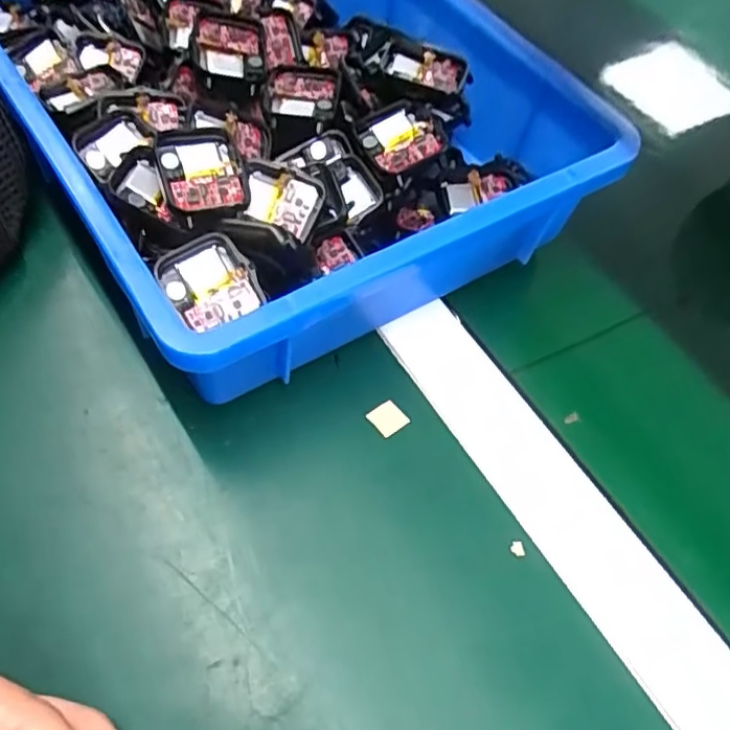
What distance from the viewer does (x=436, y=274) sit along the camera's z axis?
0.30 meters

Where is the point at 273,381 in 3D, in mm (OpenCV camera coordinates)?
(-46, 11, 290)

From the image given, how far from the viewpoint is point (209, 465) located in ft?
0.87

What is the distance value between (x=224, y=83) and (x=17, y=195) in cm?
12.2

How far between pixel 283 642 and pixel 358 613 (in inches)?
1.31

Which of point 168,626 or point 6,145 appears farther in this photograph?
point 6,145

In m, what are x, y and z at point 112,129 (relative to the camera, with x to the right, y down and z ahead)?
(-0.120, -0.106, 0.295)

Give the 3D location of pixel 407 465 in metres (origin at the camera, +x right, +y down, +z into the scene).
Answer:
(0.018, 0.050, 0.279)

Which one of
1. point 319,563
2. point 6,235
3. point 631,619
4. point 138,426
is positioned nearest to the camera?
point 319,563

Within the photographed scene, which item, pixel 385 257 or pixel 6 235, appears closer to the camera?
pixel 385 257

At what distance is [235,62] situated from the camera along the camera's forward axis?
339mm

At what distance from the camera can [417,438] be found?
288mm

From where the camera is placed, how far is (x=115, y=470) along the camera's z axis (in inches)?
10.10

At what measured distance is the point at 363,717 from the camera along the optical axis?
210mm

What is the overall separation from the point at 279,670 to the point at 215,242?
0.593ft

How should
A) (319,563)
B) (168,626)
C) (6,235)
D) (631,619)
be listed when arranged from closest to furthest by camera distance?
(168,626)
(319,563)
(6,235)
(631,619)

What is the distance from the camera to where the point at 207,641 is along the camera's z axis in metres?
0.22

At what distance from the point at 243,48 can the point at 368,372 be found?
18.3cm

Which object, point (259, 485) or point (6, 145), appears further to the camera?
point (6, 145)

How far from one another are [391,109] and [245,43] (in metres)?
0.09

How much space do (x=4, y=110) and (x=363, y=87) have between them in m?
0.18

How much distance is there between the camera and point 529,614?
0.25 m

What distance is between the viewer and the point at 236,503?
257 mm
